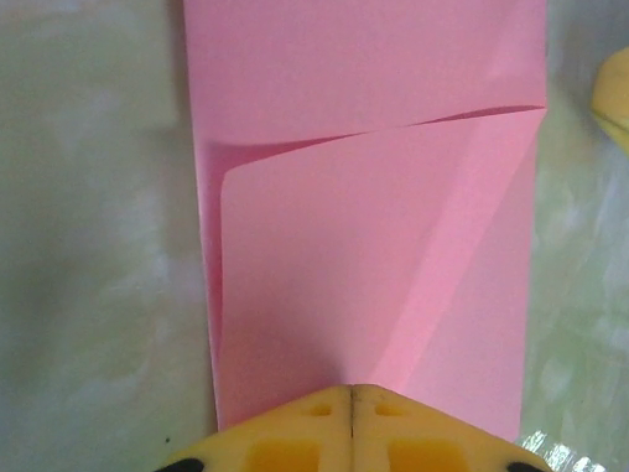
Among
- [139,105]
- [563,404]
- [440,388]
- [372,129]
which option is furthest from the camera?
[563,404]

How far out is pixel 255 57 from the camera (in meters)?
0.070

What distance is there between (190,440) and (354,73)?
0.064 meters

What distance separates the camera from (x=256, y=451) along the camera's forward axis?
71 mm

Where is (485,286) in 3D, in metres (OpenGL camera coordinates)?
(0.043, -0.013, -0.121)

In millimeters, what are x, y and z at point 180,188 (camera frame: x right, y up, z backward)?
(-18, 6, -68)

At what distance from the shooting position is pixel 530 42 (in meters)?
0.116

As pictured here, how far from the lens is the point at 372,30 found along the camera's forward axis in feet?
0.272

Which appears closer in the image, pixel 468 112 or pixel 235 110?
pixel 235 110

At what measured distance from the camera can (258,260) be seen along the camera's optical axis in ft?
0.252

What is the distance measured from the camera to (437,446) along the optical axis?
70 millimetres

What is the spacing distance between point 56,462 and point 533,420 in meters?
0.143

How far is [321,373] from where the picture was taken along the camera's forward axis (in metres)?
0.089

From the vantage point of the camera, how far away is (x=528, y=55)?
0.116 m

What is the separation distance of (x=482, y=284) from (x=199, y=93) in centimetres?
8.4

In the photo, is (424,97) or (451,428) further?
(424,97)

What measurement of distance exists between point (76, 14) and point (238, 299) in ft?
0.141

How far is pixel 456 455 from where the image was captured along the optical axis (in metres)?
0.068

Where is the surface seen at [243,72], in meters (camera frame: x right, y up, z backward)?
(-0.010, 0.023, -0.070)

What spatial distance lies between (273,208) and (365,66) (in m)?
0.030

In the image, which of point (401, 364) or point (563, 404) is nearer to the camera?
point (401, 364)

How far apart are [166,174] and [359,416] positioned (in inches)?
1.83

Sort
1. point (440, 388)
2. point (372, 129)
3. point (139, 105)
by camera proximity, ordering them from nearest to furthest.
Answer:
1. point (139, 105)
2. point (372, 129)
3. point (440, 388)
